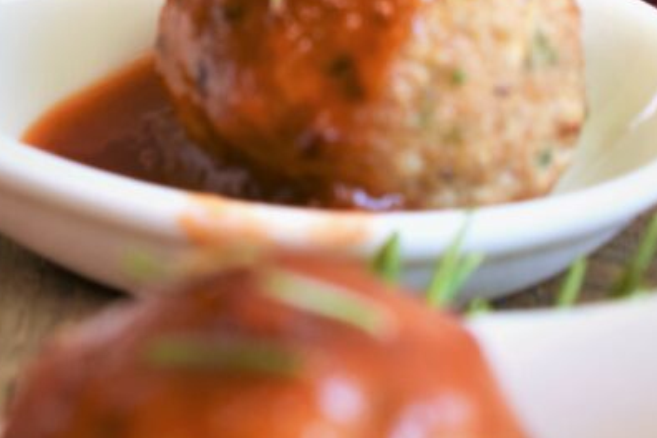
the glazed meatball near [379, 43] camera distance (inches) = 10.6
